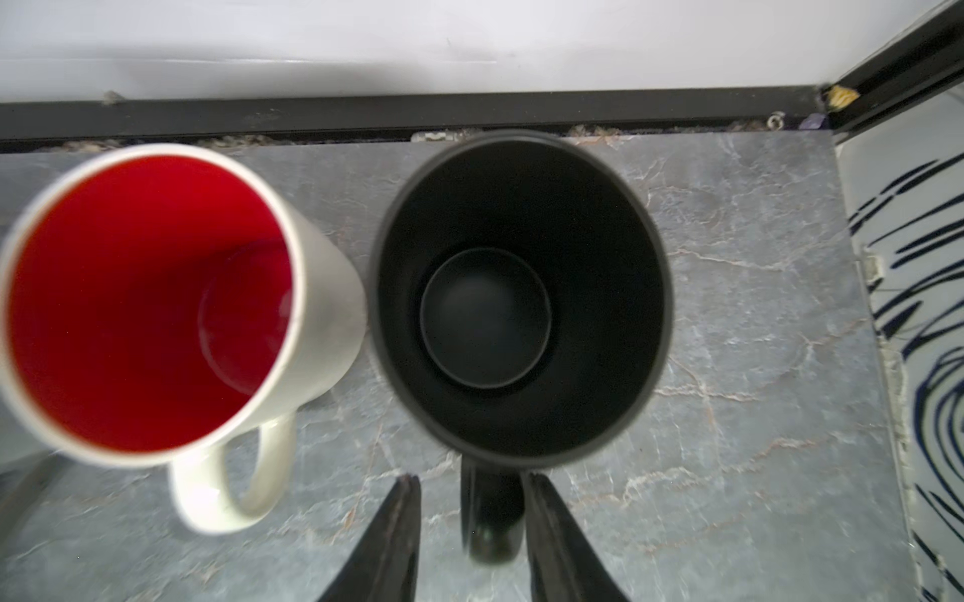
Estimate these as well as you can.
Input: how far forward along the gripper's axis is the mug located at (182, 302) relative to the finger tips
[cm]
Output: 7.2 centimeters
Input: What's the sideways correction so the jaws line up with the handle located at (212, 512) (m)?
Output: Left 0.082 meters
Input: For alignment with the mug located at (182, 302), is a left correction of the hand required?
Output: Yes
